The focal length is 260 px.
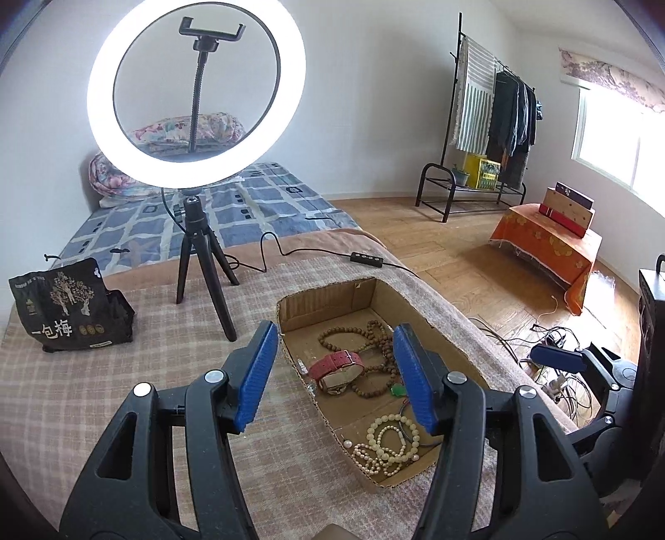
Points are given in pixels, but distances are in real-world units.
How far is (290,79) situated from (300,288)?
0.334 m

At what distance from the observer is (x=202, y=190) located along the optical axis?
93.6 centimetres

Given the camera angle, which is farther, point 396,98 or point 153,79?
point 396,98

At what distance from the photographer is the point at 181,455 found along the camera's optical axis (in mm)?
179

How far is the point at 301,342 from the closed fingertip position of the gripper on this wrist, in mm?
227

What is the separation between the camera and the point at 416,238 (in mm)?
1451

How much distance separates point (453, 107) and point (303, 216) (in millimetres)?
1527

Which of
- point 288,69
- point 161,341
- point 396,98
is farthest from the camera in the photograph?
point 396,98

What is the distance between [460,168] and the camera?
71.76 inches

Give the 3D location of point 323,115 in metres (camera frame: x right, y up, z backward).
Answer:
(-0.059, 0.967, -1.499)

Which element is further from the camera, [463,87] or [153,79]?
[463,87]

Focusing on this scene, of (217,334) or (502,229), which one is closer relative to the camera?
(217,334)

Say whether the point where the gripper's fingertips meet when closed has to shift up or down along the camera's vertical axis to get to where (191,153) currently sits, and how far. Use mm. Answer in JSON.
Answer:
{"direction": "up", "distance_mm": 159}

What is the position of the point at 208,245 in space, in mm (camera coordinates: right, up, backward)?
(-169, 23, -317)

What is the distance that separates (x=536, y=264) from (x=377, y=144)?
1405 millimetres

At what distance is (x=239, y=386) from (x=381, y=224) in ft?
5.102

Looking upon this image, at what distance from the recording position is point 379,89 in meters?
1.523

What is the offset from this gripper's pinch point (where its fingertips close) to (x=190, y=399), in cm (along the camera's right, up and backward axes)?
(-4.4, -0.8, 6.9)

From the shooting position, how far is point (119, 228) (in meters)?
0.623

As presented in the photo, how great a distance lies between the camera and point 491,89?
1433 millimetres

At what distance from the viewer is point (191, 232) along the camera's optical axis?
303 mm

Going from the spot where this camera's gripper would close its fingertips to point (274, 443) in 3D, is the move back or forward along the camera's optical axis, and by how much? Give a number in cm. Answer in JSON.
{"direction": "forward", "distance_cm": 8.6}

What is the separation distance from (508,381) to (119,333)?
584 mm

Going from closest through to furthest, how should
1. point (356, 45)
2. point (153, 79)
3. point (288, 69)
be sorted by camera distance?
point (288, 69) → point (153, 79) → point (356, 45)

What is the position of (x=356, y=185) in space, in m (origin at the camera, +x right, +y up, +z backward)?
(0.183, 0.583, -1.901)

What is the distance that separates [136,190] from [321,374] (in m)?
1.062

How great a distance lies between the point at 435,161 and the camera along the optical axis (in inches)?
81.52
